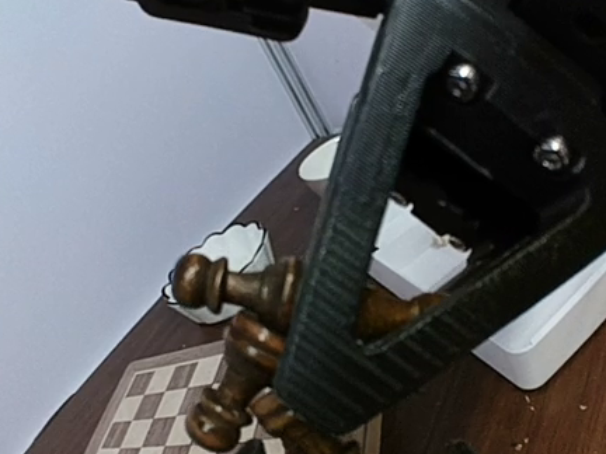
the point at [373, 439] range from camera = 28.1 cm.
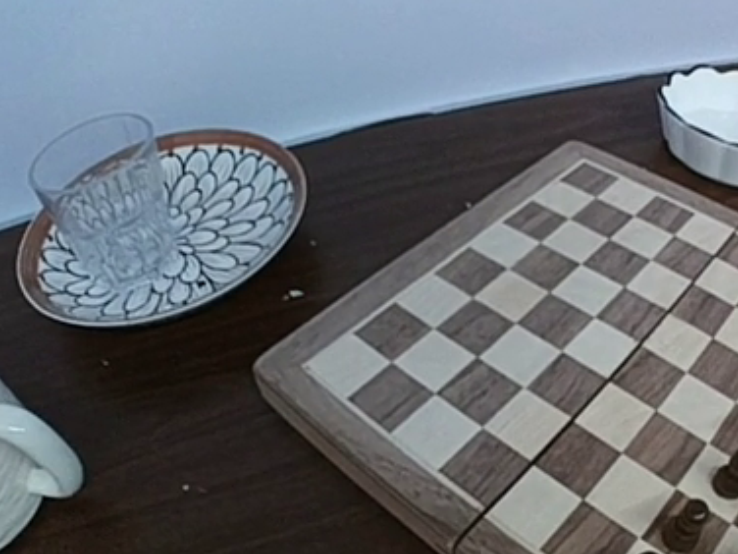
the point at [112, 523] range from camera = 30.5 cm.
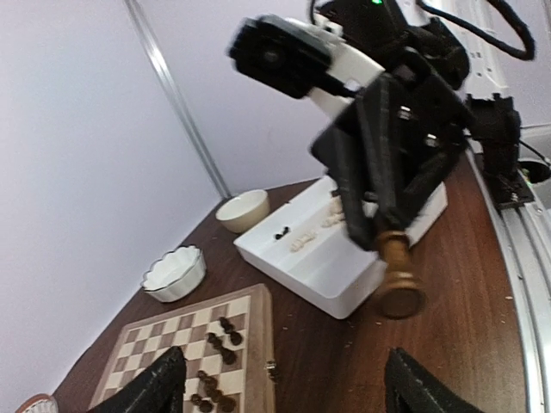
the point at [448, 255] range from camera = 33.6 cm.
